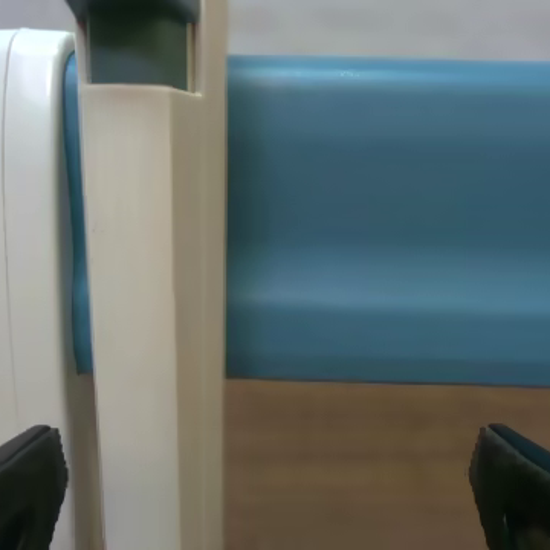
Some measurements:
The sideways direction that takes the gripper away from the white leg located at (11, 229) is right.
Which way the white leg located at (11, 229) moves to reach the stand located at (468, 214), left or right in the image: right.
